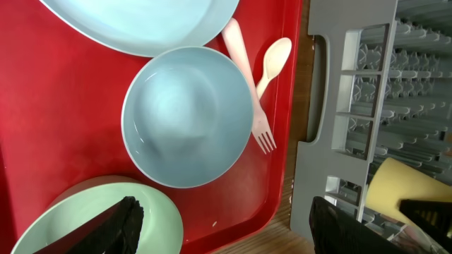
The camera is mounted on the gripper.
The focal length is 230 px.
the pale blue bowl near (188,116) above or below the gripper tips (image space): above
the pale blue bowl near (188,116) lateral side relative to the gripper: left
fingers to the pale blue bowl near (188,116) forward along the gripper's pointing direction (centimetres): 14.6
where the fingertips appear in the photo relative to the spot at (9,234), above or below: above
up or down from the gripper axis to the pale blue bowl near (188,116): down
